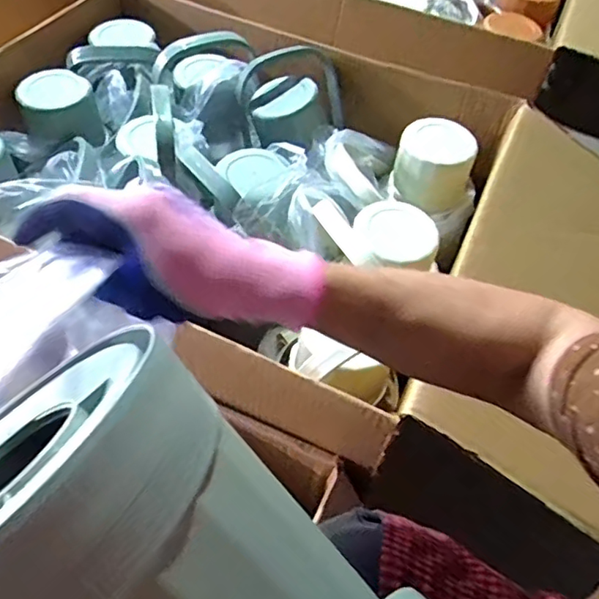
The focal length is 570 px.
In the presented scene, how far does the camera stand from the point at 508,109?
79.7cm

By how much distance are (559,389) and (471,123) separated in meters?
0.61

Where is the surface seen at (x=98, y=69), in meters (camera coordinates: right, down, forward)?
(-0.303, -0.346, 0.857)

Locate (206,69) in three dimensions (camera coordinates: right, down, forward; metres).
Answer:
(-0.141, -0.350, 0.868)

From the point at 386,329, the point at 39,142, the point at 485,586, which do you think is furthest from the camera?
the point at 39,142

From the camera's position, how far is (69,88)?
0.82m

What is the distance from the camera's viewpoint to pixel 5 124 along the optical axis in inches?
37.55

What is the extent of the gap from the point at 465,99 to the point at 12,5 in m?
0.76

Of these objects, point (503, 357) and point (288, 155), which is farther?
point (288, 155)

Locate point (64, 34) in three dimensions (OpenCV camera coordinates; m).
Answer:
(-0.401, -0.451, 0.968)

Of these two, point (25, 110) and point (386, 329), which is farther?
point (25, 110)

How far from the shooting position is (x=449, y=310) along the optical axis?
0.36 meters

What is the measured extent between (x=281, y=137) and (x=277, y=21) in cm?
39.7

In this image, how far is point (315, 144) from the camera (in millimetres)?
798

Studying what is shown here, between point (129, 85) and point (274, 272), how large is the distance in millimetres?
635

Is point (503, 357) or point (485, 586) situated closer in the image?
point (503, 357)

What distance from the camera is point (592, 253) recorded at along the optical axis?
965 mm

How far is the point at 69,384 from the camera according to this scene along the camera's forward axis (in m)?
0.28

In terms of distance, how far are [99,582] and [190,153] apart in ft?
1.84

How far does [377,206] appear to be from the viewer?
68.4cm

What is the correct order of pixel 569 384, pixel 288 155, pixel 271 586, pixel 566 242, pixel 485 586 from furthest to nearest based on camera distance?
pixel 566 242
pixel 288 155
pixel 485 586
pixel 569 384
pixel 271 586

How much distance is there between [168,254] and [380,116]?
69.2 cm

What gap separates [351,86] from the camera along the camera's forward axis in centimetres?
89.6
